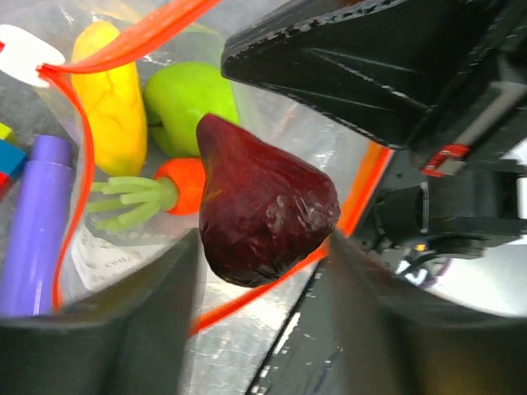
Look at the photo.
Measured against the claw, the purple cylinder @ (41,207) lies left.
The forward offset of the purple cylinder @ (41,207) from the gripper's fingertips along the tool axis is 7.3 centimetres.
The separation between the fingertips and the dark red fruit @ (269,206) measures 3.1 centimetres.
